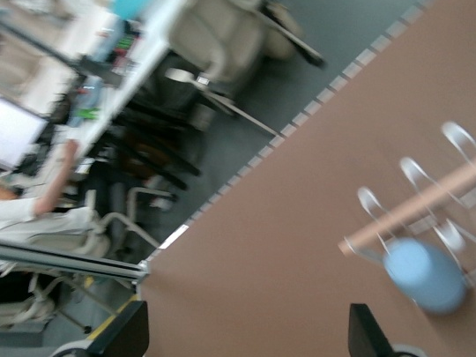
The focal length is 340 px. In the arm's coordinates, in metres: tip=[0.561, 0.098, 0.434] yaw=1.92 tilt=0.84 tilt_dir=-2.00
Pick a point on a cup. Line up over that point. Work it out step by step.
Cup: at (424, 275)
Going straight down, the gripper lands at: (459, 344)
Error right in the image ≈ 0.012 m, after correcting for the viewing angle (in raw pixels, the point is left of the landing spot)
Error up in the image ≈ 0.068 m
Image right, in the arm's axes = (cos(yaw), sin(yaw)) = (cos(1.92), sin(1.92)) = (-0.342, 0.940)
Image up, in the arm's axes = (-sin(yaw), cos(yaw)) = (-0.940, -0.342)
Move = error right × image right + error up × image up = 0.012 × (-0.342, 0.940) + 0.068 × (-0.940, -0.342) = (-0.068, -0.012) m
Goal = tip + move = (0.561, 0.098) + (-0.068, -0.012) = (0.493, 0.086) m
Length of the move = √((-0.068)² + (-0.012)²) = 0.069 m
Lined up already (within 0.02 m)? 0.069 ≥ 0.02, so no
